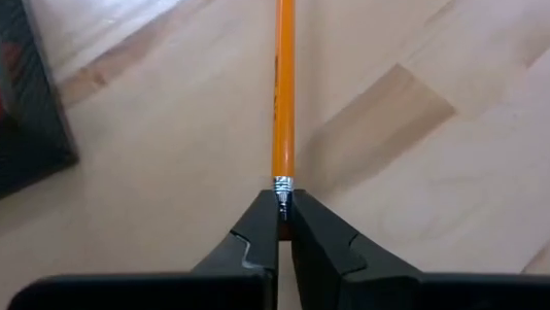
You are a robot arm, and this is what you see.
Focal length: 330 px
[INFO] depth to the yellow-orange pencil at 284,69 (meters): 0.132
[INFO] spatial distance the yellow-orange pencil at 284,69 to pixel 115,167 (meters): 0.077
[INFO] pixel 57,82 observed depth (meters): 0.142
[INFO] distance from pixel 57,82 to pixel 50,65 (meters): 0.011
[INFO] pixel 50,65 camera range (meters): 0.145
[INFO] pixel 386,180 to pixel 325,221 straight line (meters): 0.054
